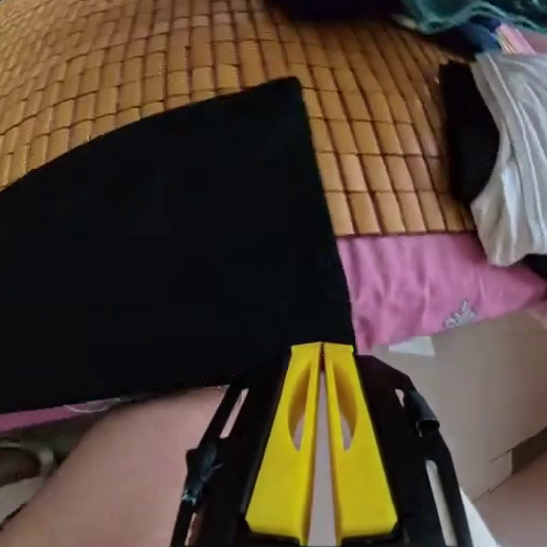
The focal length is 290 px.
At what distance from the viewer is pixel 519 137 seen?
225mm

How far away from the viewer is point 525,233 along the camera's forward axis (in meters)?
0.222

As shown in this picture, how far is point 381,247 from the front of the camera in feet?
0.811

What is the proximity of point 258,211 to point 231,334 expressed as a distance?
0.095m

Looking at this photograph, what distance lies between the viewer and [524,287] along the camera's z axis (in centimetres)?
27.3

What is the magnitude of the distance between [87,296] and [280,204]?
0.537 ft

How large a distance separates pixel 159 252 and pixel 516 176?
1.078 feet

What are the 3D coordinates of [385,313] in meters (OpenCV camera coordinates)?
(0.096, 0.032, 0.241)

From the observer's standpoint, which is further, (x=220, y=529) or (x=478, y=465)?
(x=478, y=465)

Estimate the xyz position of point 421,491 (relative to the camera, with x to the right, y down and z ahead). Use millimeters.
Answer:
(33, 49, 48)

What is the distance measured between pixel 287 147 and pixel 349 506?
0.249 m

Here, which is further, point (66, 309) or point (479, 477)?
point (479, 477)

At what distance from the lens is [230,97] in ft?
0.831

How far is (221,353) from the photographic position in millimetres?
210

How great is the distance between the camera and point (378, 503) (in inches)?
1.90

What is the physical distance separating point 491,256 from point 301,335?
20.8 centimetres

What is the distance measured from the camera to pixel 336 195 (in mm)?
250

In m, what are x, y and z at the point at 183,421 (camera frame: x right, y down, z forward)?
(-0.079, 0.118, 0.221)

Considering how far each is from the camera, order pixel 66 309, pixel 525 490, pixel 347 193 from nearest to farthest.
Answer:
1. pixel 66 309
2. pixel 347 193
3. pixel 525 490

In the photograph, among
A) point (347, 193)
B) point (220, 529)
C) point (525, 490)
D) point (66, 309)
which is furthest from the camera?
point (525, 490)

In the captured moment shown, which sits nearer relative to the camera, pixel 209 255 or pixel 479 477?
pixel 209 255

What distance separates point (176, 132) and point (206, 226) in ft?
0.308

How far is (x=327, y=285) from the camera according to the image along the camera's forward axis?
22.2cm
